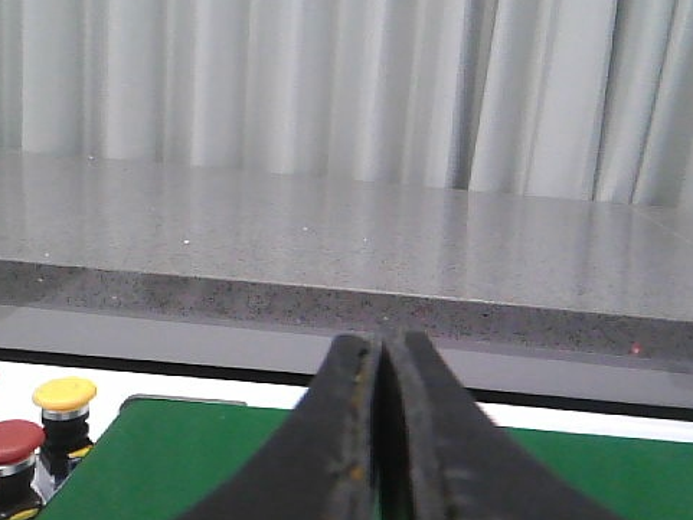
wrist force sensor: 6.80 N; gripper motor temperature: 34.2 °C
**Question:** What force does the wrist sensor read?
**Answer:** 6.80 N

**Question:** Measure the point seen at (65,398) to pixel (552,451), straight line. (Unit: m)
**Answer:** 0.304

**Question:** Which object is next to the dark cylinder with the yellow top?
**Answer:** the dark cylinder with the red top

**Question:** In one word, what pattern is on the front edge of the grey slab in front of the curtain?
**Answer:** speckled

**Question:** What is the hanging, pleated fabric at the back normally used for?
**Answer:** blocking light or giving privacy

